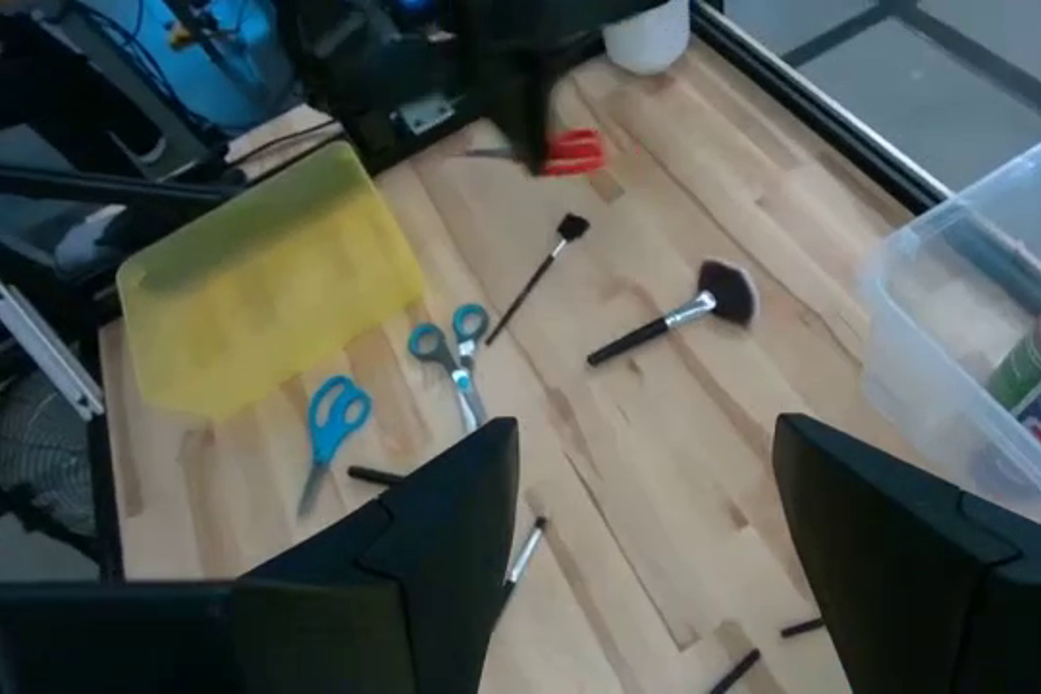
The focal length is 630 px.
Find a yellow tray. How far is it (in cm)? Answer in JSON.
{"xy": [286, 270], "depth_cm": 64.5}
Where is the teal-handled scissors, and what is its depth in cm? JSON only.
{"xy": [332, 427], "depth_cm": 54.2}
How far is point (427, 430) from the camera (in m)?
0.525
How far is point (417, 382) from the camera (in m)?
0.550
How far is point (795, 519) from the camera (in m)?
0.108
